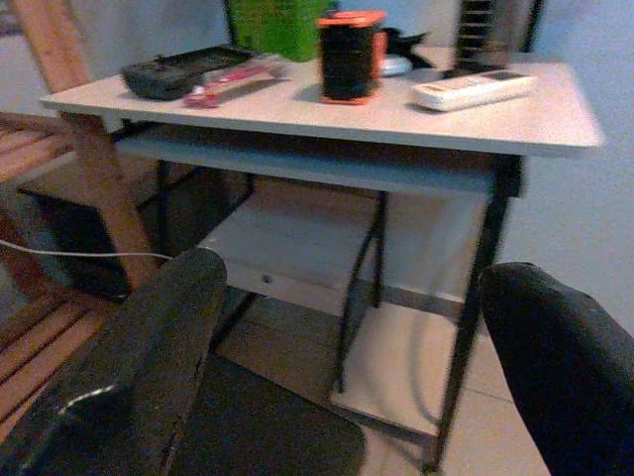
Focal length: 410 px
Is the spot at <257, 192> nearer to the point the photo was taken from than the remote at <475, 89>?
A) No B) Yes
A)
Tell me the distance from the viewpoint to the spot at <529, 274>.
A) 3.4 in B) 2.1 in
A)
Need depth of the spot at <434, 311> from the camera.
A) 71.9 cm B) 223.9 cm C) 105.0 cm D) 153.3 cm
C)
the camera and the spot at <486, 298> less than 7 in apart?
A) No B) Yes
B)
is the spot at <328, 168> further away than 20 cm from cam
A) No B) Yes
B)
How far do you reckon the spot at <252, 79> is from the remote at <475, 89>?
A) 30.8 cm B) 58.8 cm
A)
